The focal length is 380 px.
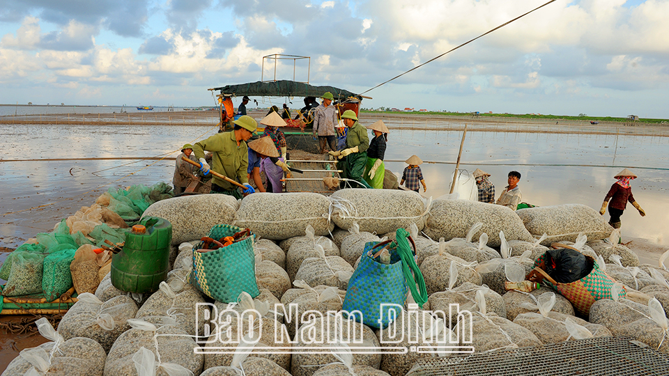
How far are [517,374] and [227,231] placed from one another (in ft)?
6.26

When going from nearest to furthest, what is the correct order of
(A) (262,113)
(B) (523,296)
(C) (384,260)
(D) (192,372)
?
(D) (192,372), (C) (384,260), (B) (523,296), (A) (262,113)

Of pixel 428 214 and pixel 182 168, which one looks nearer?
pixel 428 214

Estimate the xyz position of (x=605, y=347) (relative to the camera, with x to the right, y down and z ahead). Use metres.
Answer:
(1.37, 0.81, 1.91)

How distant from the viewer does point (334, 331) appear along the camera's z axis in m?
1.96

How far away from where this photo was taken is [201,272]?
7.66 ft

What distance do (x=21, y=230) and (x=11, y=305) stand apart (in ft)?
11.0

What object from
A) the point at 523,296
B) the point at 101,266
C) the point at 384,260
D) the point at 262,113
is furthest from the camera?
the point at 262,113

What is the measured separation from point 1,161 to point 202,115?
50.6 meters

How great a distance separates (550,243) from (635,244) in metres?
3.80

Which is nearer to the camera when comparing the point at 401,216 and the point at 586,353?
the point at 586,353

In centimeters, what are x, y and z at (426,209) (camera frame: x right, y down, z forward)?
(92, 22, 381)

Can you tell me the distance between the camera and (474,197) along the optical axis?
7289mm

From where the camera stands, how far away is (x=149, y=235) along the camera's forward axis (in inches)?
96.1

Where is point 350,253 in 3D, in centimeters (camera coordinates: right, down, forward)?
(13, 56, 323)

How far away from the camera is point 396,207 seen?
3.78 m

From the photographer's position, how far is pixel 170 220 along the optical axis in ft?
11.1

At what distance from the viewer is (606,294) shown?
259 cm

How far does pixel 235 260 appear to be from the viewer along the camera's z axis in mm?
2332

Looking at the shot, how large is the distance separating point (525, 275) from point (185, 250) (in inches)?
106

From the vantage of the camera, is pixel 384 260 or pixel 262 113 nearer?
pixel 384 260

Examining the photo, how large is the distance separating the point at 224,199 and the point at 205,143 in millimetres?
939

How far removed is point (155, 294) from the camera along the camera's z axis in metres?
2.37
